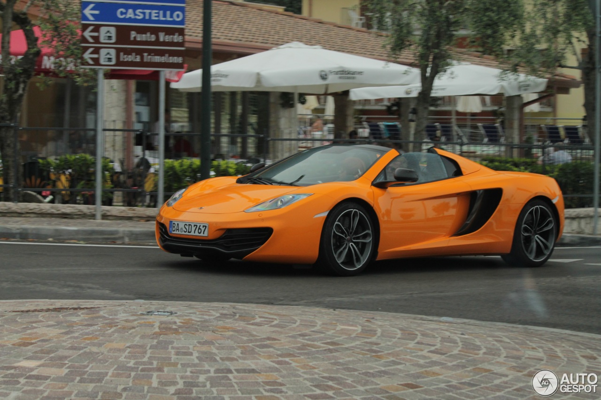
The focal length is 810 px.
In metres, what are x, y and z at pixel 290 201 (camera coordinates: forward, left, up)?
(7.25, 0.09, -0.02)

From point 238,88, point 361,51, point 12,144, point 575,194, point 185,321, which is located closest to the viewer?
point 185,321

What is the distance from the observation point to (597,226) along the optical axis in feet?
42.5

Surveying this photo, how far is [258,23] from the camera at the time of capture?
24125 mm

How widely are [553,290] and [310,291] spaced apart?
7.39 ft

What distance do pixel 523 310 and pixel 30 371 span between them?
3.97 m

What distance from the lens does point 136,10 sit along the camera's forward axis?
1119 centimetres

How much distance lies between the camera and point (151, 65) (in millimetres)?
11172

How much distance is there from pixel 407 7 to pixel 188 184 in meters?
5.33

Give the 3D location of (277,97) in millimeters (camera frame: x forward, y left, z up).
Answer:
(19500, 558, 2459)

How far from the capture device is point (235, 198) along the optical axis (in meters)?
7.50

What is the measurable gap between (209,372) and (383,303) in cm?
286

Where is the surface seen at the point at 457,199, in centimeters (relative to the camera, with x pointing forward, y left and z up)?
(829, -160, 0)

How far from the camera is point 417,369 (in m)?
3.88

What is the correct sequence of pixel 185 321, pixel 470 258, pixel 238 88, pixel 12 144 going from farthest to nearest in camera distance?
pixel 238 88 → pixel 12 144 → pixel 470 258 → pixel 185 321

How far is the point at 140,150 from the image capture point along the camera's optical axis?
11820mm

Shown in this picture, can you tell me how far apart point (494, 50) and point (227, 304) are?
36.0 ft

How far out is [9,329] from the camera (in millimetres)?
4203

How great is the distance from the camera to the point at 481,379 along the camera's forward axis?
3816 millimetres

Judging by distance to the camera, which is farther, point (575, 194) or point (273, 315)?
point (575, 194)

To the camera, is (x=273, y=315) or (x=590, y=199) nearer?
(x=273, y=315)

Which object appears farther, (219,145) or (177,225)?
(219,145)

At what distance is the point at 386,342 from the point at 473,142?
28.9 ft
